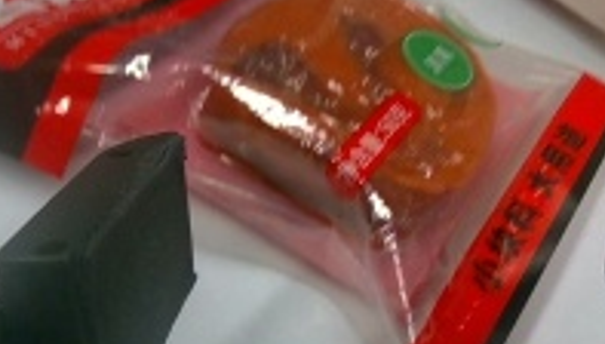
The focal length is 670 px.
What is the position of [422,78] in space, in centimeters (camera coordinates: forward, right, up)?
(13.8, 2.5, 1.9)

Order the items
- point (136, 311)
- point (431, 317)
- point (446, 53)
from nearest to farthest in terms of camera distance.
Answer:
point (136, 311) → point (431, 317) → point (446, 53)

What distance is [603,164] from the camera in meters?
0.160

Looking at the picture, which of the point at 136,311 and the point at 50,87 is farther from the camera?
the point at 50,87

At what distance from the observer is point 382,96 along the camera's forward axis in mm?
131

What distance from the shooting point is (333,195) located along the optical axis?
11.9 cm

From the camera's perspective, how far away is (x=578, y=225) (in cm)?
14.7

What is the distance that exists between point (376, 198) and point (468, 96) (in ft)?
0.124

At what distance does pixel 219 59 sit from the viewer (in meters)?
0.135

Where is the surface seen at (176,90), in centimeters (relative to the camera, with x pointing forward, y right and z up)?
(13.2, -2.4, 1.5)

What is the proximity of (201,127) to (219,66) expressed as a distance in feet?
0.042

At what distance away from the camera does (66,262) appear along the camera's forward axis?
7.0 cm

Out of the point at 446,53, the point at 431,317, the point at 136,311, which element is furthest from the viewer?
the point at 446,53

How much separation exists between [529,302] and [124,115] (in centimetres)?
8.9

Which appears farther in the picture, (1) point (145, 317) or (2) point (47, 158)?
(2) point (47, 158)

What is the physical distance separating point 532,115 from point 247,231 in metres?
0.069

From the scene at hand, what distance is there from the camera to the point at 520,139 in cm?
14.2

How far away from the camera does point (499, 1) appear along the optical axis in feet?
0.626

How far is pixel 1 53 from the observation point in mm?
132

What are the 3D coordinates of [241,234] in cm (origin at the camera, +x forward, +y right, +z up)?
(13.3, -1.2, -1.3)

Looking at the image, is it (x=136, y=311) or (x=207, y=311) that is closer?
(x=136, y=311)

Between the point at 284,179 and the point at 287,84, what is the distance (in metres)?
0.019

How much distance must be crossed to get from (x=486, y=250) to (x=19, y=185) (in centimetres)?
9.1
